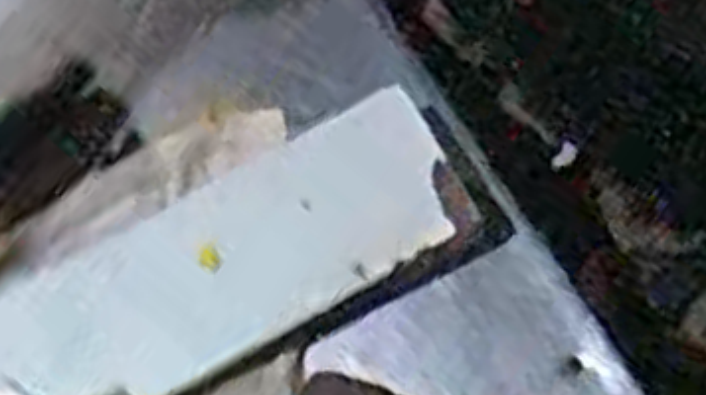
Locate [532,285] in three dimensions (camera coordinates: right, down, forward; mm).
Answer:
(77, 38, 608)

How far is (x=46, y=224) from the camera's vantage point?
23.67 inches

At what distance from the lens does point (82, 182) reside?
1.996 feet

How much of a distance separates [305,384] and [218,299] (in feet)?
0.188

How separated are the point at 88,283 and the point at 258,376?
0.263 feet

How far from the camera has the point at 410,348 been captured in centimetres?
60.3

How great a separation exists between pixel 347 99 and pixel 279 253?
0.075 m

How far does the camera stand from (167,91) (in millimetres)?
623

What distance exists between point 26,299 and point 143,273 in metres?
0.049

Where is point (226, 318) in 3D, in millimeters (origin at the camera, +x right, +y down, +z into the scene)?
(-51, 48, 565)

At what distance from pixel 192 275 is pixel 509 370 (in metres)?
0.141

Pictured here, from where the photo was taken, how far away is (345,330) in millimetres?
600

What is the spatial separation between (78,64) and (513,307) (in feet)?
0.728

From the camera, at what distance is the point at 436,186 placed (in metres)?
0.568

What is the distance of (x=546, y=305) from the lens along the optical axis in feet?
1.989

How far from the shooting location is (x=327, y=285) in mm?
564

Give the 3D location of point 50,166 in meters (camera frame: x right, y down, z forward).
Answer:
(-0.132, -0.013, 0.614)

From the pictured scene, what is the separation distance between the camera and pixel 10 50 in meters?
0.635
